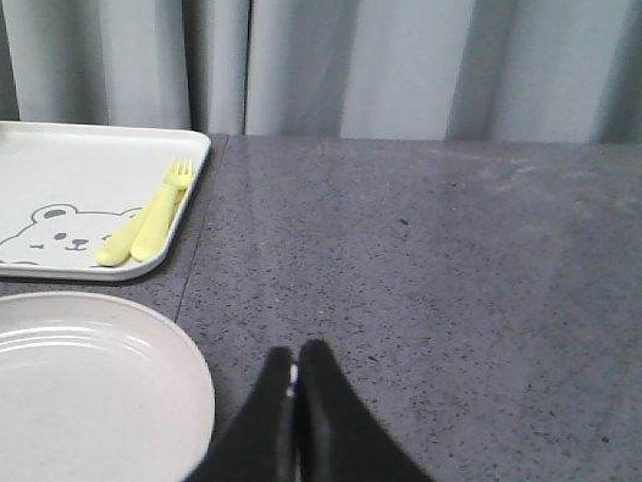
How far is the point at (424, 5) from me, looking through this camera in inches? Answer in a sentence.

In camera coordinates, the point at (424, 5) has a depth of 24 inches.

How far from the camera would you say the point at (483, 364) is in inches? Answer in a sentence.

Seen from the camera, the point at (483, 364) lies at a depth of 15 inches.

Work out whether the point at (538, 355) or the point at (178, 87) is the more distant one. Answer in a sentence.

As for the point at (538, 355) and the point at (178, 87), the farther away is the point at (178, 87).

